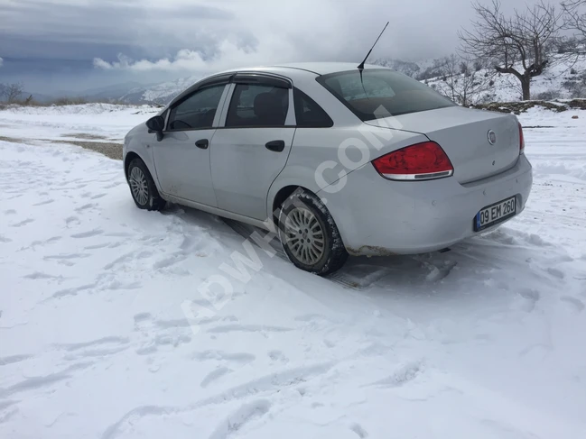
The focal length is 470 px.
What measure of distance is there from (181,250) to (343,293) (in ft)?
5.47

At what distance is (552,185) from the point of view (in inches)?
253

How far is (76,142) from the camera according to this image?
13.0 m

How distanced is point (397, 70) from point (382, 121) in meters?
1.51

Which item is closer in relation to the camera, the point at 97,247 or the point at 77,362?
the point at 77,362

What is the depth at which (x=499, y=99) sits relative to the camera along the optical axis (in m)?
39.5

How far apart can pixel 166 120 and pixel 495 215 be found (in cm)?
352

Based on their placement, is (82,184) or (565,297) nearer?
(565,297)

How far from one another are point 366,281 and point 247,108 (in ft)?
6.09

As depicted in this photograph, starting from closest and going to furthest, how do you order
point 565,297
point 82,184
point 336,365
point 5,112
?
point 336,365
point 565,297
point 82,184
point 5,112

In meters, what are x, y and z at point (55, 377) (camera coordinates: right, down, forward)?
(-1.36, 0.90, 2.69)

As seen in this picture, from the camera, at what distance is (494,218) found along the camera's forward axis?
11.2 feet

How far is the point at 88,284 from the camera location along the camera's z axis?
377 cm

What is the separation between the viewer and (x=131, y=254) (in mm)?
4314

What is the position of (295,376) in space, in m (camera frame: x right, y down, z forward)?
(0.02, 0.88, 2.64)

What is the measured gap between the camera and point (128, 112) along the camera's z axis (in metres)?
26.2

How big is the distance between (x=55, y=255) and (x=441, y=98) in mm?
3777

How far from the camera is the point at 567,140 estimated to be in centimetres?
985

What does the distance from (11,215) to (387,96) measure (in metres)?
4.48

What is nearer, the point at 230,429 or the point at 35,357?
the point at 230,429

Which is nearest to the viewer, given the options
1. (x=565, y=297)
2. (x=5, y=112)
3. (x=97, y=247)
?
(x=565, y=297)

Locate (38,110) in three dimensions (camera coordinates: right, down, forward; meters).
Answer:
(-15.64, -6.71, 28.91)

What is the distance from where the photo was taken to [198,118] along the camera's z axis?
15.6 ft
